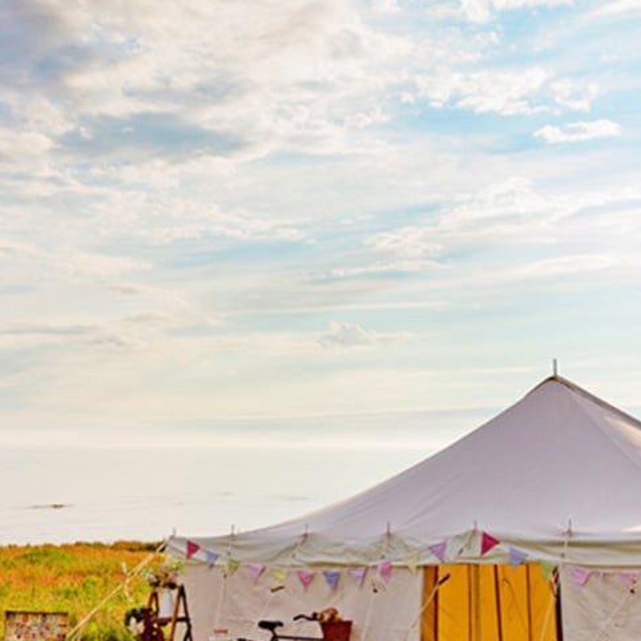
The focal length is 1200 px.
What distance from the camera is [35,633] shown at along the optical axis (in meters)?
12.0

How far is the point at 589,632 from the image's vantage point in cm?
1030

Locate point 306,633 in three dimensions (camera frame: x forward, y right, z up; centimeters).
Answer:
(1161, -14, -306)

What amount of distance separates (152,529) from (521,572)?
1941 inches

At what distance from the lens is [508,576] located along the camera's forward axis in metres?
14.5

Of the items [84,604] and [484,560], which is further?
[84,604]

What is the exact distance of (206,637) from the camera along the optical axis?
12.1m

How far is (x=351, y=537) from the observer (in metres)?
11.2

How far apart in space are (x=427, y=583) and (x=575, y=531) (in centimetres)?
176

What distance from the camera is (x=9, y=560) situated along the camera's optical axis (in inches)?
1197

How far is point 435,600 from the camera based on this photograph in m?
14.2

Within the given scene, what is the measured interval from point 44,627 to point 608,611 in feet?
18.4

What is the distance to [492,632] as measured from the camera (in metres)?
14.6

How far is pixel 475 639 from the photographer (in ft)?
47.7

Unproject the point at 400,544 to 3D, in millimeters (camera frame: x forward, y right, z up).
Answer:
(10721, 724, -2024)

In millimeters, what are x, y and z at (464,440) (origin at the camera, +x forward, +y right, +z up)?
(12642, 1528, -1284)

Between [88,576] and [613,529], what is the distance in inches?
667

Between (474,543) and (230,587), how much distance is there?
304 cm

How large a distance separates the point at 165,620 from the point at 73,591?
10.7 m

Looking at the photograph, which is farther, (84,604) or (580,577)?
(84,604)
